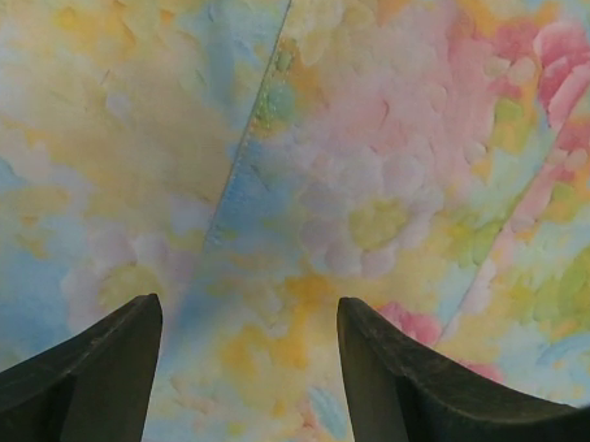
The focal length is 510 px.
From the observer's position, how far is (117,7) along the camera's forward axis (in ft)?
0.500

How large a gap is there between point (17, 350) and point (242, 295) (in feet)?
0.294

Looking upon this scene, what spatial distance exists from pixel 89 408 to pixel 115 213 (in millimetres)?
97

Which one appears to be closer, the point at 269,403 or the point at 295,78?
the point at 295,78

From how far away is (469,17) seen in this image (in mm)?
165

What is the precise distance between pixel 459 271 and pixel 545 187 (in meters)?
0.042

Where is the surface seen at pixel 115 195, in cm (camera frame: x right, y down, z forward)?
(-6.2, -0.9, 17.1)

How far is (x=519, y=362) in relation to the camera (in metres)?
0.216

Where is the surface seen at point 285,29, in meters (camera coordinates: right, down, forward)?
(-0.003, -0.059, 0.160)

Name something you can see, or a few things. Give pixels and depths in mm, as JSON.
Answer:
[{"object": "cloth", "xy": [369, 128], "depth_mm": 174}]

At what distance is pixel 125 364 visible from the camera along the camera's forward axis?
110 mm

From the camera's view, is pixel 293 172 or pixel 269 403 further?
pixel 269 403

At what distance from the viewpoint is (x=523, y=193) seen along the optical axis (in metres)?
0.189

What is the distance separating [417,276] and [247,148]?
0.081m

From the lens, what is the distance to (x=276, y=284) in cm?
19.0

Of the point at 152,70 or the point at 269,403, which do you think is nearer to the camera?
the point at 152,70

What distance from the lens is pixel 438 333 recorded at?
0.677ft

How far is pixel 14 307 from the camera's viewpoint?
181mm
